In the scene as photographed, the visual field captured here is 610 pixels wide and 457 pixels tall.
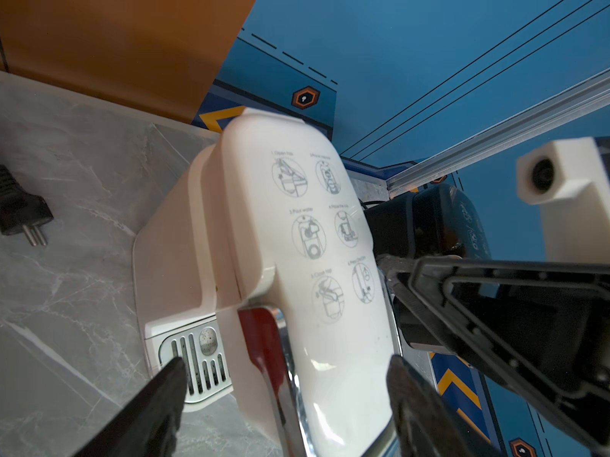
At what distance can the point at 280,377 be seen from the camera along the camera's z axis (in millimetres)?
113

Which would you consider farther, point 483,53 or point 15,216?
point 483,53

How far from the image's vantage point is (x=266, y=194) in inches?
5.02

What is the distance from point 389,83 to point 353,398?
418 mm

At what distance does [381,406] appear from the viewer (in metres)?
0.14

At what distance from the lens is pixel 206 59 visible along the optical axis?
0.30m

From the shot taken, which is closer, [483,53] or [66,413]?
[66,413]

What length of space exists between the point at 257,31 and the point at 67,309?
1.102 ft

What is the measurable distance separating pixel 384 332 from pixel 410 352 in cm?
50.7

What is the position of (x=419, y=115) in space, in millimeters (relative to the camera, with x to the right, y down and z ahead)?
(219, -204, 506)

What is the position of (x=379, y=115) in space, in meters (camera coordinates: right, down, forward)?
(0.135, -0.196, 0.479)

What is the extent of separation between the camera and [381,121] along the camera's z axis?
19.71 inches

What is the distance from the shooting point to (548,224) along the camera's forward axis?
17.8cm

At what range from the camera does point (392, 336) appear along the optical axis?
0.17m

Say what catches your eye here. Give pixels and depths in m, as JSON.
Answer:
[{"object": "black plug", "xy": [20, 216], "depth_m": 0.207}]

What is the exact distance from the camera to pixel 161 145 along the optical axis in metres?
0.34

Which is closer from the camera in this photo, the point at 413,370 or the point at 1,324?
the point at 413,370

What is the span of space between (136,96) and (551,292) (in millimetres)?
439
